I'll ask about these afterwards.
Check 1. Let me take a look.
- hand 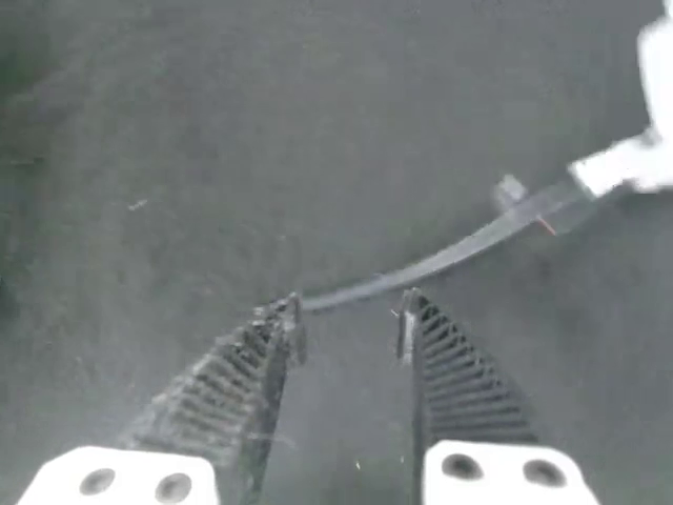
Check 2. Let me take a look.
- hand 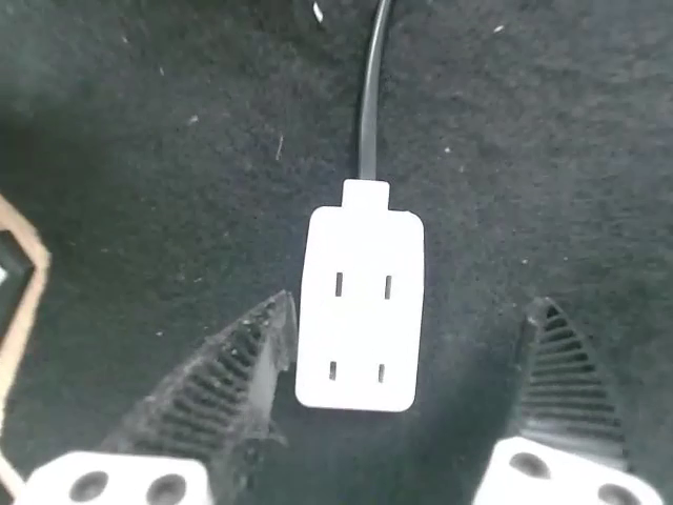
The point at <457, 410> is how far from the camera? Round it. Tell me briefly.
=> Somewhere near 14 centimeters.
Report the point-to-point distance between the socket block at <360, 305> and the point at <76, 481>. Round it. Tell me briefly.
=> Straight line: 7 centimeters.
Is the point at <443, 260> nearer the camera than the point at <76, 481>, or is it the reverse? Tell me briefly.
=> The point at <76, 481>.
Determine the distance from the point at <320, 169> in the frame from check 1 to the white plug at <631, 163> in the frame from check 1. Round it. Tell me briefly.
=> Roughly 12 centimeters.
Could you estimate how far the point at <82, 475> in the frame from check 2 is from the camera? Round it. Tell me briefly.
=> Roughly 7 centimeters from the viewpoint.
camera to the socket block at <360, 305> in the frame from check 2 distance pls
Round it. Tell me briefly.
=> 12 centimeters, roughly.
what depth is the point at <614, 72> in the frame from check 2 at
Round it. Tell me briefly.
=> Around 12 centimeters.
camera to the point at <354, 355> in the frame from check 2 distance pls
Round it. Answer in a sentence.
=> I'd say 12 centimeters.
